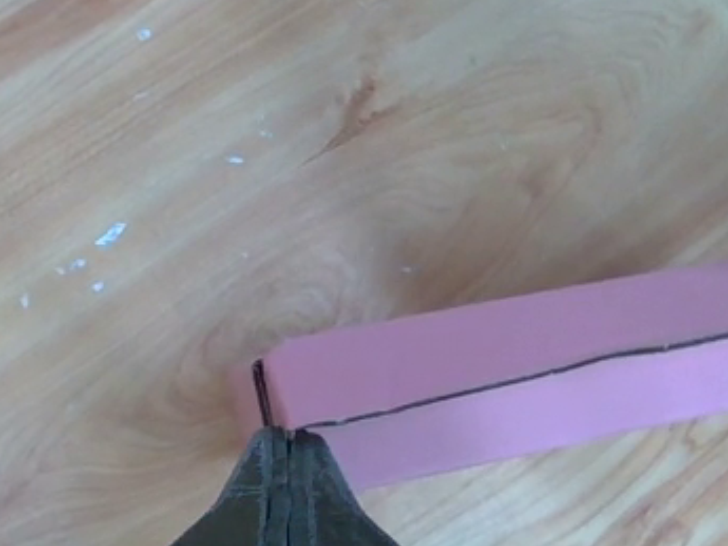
Point (x=612, y=405) has a depth from the camera of 16 cm.
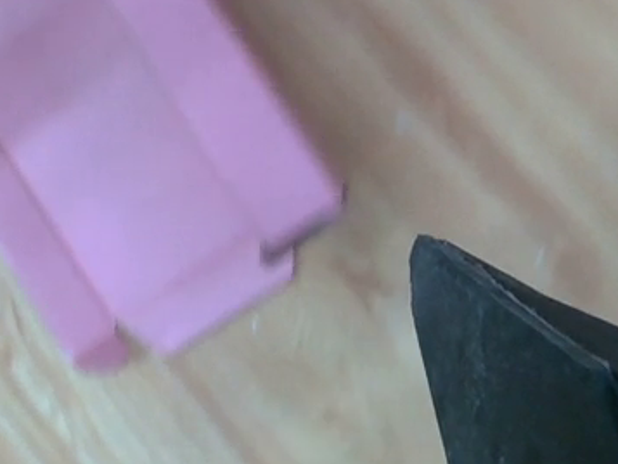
Point (x=298, y=205) has a depth from the camera of 20 cm.
